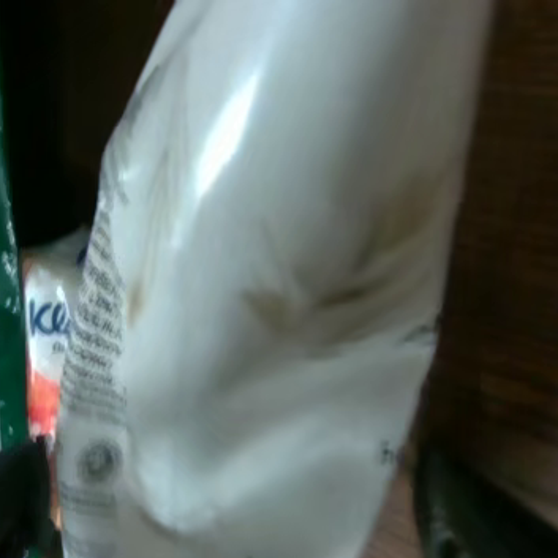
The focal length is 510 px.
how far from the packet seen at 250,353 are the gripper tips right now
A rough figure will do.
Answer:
0.03 metres in a straight line.
